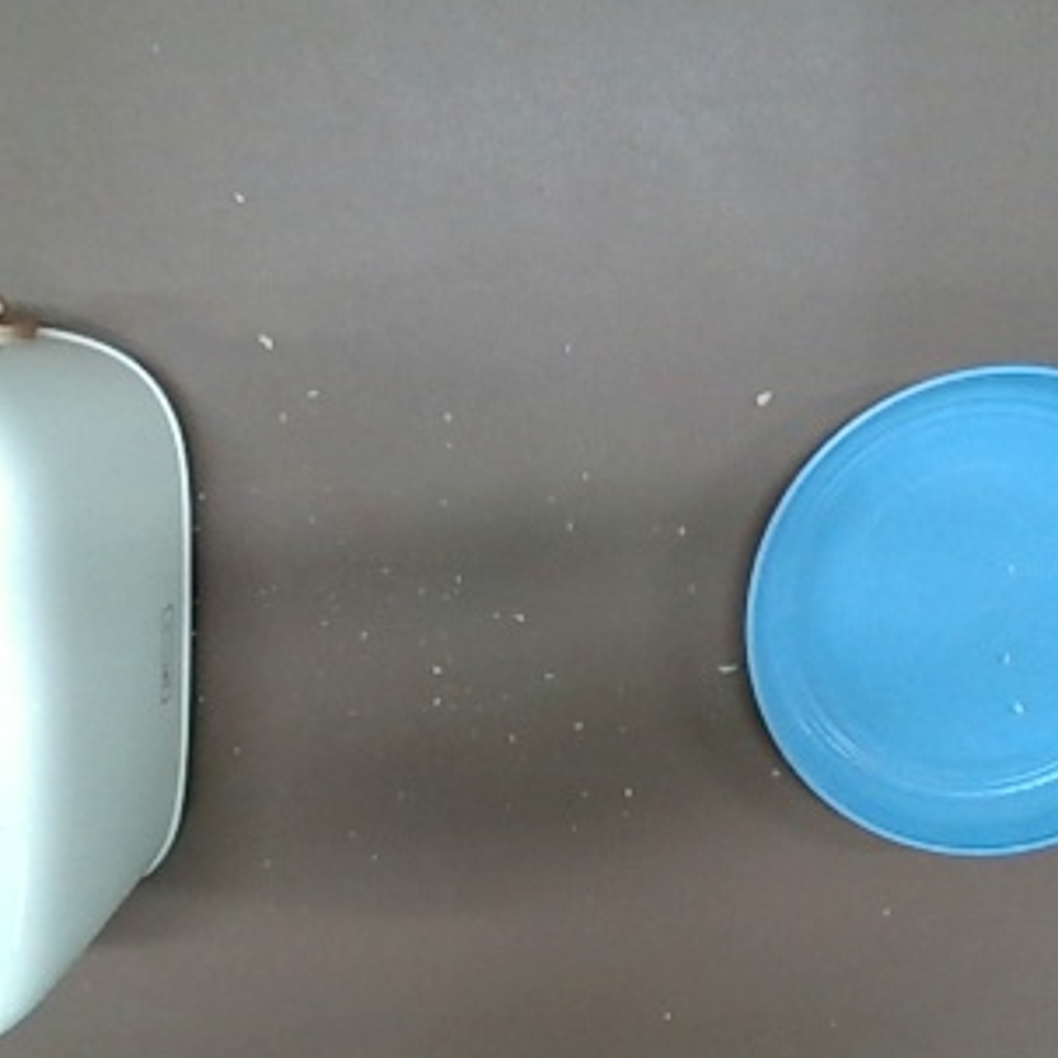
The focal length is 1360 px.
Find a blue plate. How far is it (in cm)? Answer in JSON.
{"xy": [996, 605], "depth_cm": 54.8}
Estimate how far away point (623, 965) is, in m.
0.595
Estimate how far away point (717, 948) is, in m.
0.593
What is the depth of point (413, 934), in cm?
59.2
